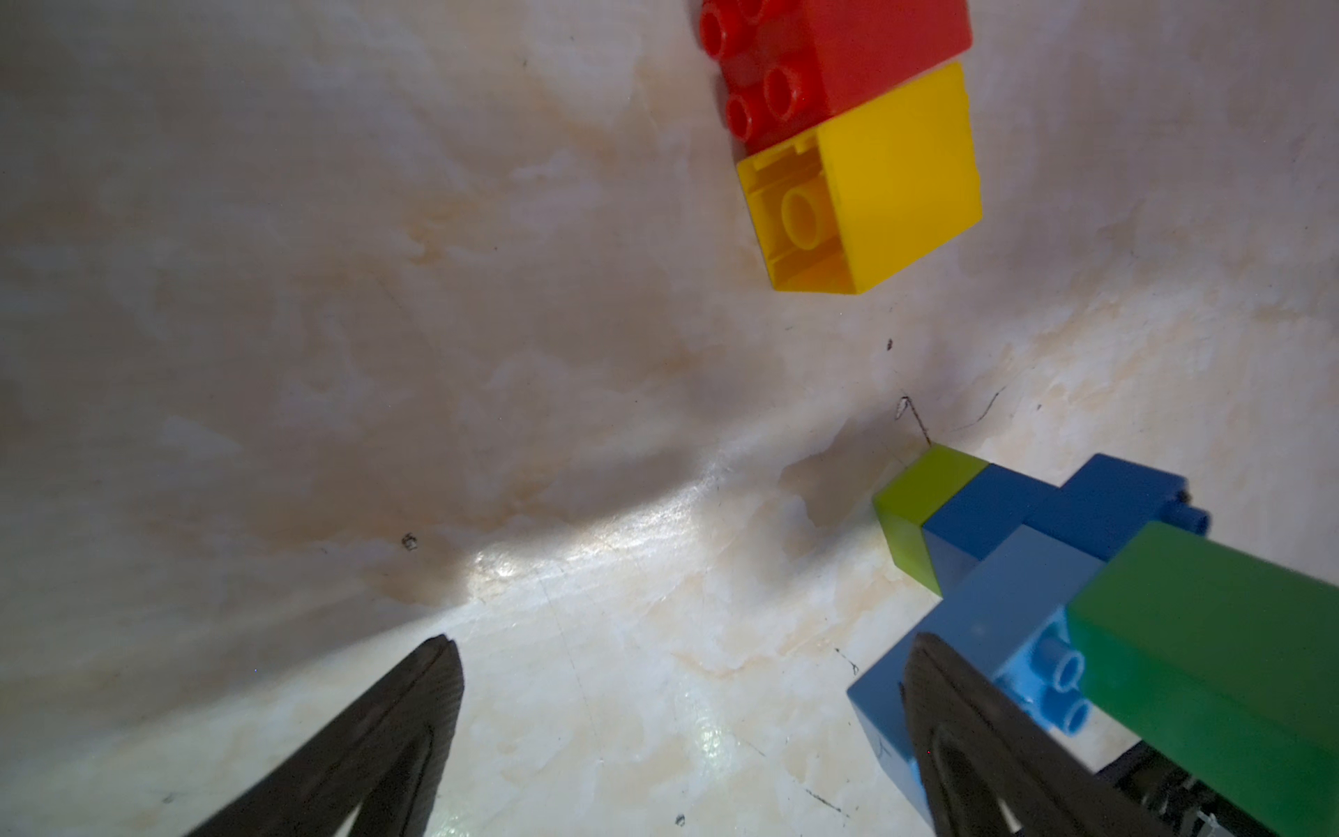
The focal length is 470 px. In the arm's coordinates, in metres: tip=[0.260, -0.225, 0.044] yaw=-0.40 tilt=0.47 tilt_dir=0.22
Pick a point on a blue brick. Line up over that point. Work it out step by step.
Blue brick: pixel (987, 510)
Going straight down, the gripper lands at: (626, 577)
Error right in the image ≈ 0.097 m
Error up in the image ≈ 0.013 m
Image right, in the arm's axes = (cos(yaw), sin(yaw)) = (cos(-0.40), sin(-0.40)) = (0.921, -0.389)
Image up, in the arm's axes = (-sin(yaw), cos(yaw)) = (0.389, 0.921)
Move = error right * image right + error up * image up = 0.097 * (0.921, -0.389) + 0.013 * (0.389, 0.921) = (0.094, -0.026) m
Target = tip + move = (0.260, -0.225) + (0.094, -0.026) = (0.354, -0.251) m
Length of the move = sqrt(0.094^2 + (-0.026)^2) = 0.098 m
Lined up before the move (within 0.02 m)? 0.098 >= 0.02, so no
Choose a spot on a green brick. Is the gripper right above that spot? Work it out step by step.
Green brick: pixel (1206, 632)
Going straight down, the gripper lands at: (626, 577)
Error right in the image ≈ 0.091 m
Error up in the image ≈ 0.009 m (as if seen from straight overhead; perspective puts the point's pixel below the landing spot)
Image right, in the arm's axes = (cos(yaw), sin(yaw)) = (cos(-0.40), sin(-0.40)) = (0.921, -0.389)
Image up, in the arm's axes = (-sin(yaw), cos(yaw)) = (0.389, 0.921)
Move = error right * image right + error up * image up = 0.091 * (0.921, -0.389) + 0.009 * (0.389, 0.921) = (0.087, -0.027) m
Target = tip + move = (0.260, -0.225) + (0.087, -0.027) = (0.347, -0.252) m
Length of the move = sqrt(0.087^2 + (-0.027)^2) = 0.091 m
Lined up (within 0.02 m)? 0.091 >= 0.02, so no
